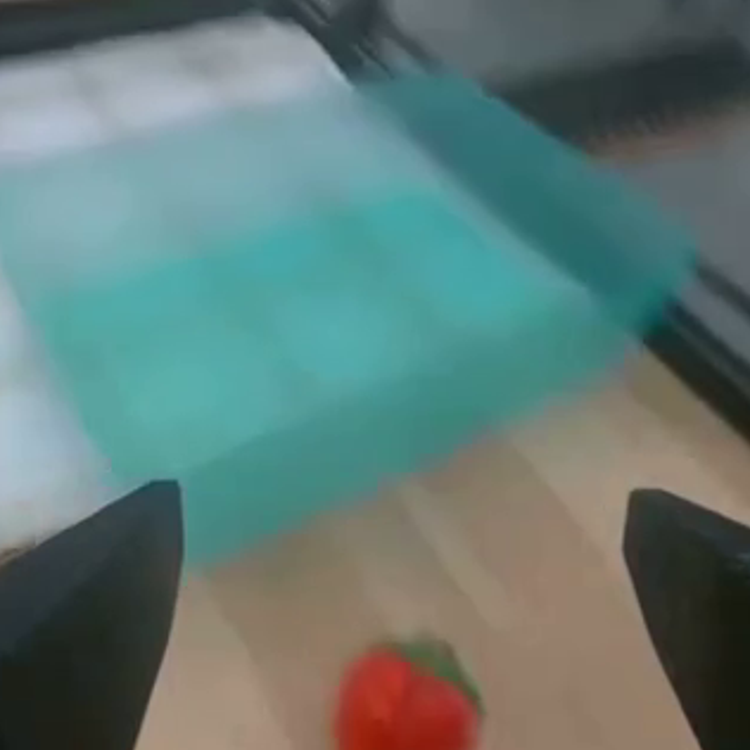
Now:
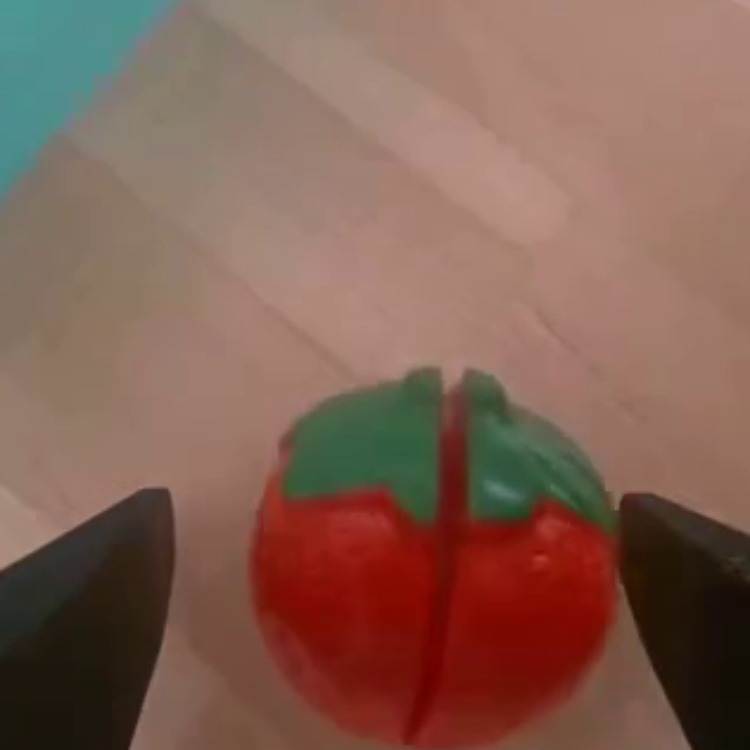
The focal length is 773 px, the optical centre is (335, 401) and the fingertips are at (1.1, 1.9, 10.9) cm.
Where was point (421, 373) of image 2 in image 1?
[433, 636]
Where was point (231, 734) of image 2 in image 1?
out of view
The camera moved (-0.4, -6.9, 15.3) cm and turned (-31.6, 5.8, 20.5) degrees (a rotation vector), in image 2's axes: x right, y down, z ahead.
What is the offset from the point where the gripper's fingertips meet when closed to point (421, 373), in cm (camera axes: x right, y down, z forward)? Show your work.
Match in image 1: (433, 636)
Lens distortion: small
With the camera's turn undone = (433, 636) rotated by (31.6, -5.8, -20.5) degrees = (352, 172)
Shift in y = 172 - 373 = -201 px
Pixels from centre = 172 - 401 = -229 px
Depth = (focal length · move down - pixels from centre · move ahead) / shift = (773 · (-6.9) - (-229) · 15.3) / (-201) = (-5333.7 - (-3503.7)) / (-201) = -1830 / (-201) = 9.1 cm
Right of the camera = (x - centre x) · depth / focal length = (421 - 335) · 9.1 / 773 = 1.0 cm
Down from the camera = (y - centre y) · depth / focal length = (373 - 401) · 9.1 / 773 = -0.3 cm
Offset = (right, down, depth) - fingertips = (1.0, -0.3, 9.1) - (1.1, 1.9, 10.9) = (-0.1, -2.2, -1.8) cm
Would the fingertips close on that exact spot? no
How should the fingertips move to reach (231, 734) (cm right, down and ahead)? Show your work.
Match in image 1: out of view, so can't triangulate
Depth ≈ 11.5 cm
Right of the camera = (x - centre x) · depth / focal length = (231 - 335) · 11.5 / 773 = -1.5 cm
Down from the camera = (y - centre y) · depth / focal length = (734 - 401) · 11.5 / 773 = 5.0 cm
Offset = (right, down, depth) - fingertips = (-1.5, 5.0, 11.5) - (1.1, 1.9, 10.9) = (-2.6, 3.1, 0.6) cm
Would the fingertips close on that exact spot? no
